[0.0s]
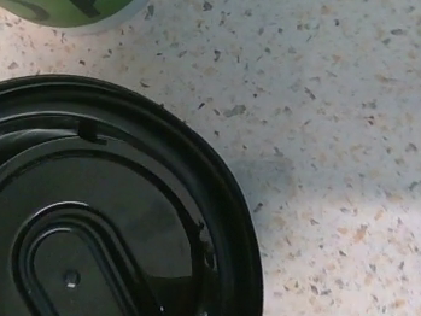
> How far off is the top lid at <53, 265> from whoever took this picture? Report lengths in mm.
119
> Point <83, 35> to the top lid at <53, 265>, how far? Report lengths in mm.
88
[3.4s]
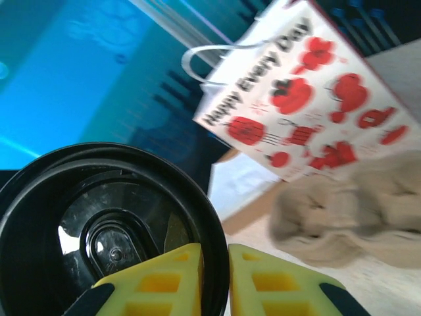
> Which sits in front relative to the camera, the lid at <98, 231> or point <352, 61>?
lid at <98, 231>
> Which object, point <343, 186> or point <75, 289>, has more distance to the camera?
point <343, 186>
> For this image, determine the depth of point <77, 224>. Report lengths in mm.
105
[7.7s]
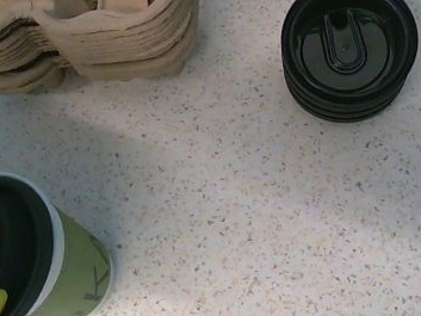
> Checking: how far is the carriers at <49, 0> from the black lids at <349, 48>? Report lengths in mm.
210
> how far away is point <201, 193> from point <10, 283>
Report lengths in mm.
161
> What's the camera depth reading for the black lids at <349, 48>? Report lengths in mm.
322
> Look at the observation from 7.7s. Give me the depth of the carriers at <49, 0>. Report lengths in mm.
327
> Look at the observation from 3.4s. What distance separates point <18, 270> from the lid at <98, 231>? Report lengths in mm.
31
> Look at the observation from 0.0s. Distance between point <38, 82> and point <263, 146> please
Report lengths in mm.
83
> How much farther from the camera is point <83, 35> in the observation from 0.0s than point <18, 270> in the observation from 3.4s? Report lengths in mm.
74
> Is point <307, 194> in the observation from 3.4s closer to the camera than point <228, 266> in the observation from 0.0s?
No.
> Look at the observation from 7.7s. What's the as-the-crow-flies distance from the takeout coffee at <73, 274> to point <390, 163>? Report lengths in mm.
225
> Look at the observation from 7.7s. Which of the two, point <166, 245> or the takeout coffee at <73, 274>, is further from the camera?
point <166, 245>
